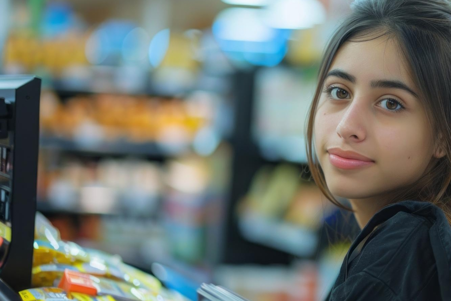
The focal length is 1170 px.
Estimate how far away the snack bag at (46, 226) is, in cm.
139.9
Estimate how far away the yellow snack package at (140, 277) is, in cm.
138.7
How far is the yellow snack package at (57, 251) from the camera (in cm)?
134.1
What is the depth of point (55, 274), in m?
1.295
